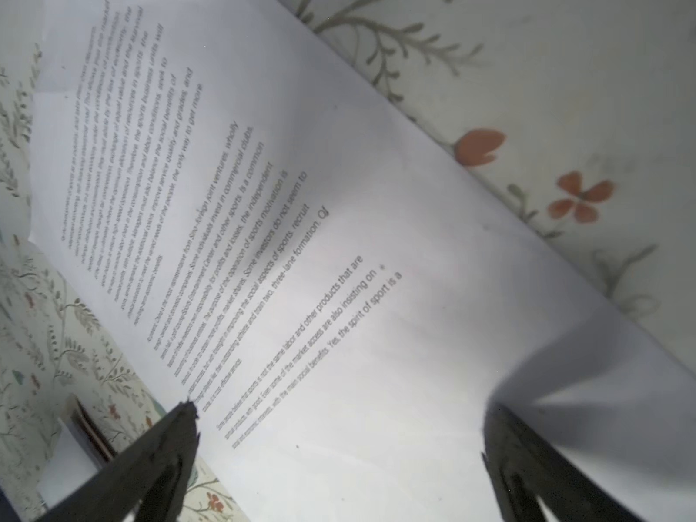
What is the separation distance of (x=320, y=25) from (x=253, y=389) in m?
0.143

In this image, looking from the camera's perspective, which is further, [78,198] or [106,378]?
[106,378]

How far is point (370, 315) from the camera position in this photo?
105 millimetres

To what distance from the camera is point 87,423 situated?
250 mm

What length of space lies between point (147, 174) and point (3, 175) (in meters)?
0.159

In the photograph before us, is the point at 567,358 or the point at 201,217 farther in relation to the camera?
the point at 201,217

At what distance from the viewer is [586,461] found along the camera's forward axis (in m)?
0.089

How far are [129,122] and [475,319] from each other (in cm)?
16.1

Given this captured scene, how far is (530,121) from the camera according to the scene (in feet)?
0.233

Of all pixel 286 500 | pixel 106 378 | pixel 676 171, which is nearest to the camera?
pixel 676 171

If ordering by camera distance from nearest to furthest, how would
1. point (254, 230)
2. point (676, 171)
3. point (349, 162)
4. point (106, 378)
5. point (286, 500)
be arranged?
point (676, 171) < point (349, 162) < point (254, 230) < point (286, 500) < point (106, 378)

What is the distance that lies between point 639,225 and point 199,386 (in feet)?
0.636

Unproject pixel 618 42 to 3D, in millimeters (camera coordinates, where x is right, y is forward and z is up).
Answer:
(56, 61, 43)

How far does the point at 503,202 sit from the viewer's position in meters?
0.078

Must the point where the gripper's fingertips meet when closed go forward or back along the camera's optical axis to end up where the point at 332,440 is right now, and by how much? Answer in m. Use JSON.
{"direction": "forward", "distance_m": 0.037}

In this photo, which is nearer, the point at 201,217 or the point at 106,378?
the point at 201,217

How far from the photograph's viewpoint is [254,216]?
0.115 m

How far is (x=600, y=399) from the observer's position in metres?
0.083

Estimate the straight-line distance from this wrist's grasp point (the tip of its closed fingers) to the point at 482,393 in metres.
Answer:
0.047

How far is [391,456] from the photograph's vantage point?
0.120 meters

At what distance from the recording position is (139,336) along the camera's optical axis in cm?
17.8

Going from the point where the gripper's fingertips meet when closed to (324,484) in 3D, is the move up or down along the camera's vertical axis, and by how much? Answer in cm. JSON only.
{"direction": "down", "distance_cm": 5.2}

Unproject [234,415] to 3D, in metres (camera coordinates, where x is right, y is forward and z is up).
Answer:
(-0.062, 0.159, -0.078)

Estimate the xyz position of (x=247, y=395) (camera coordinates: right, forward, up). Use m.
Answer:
(-0.051, 0.149, -0.064)

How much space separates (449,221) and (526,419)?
6.3 centimetres

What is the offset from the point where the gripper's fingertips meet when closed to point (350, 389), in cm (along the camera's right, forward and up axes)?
(0.4, 2.4, 0.0)
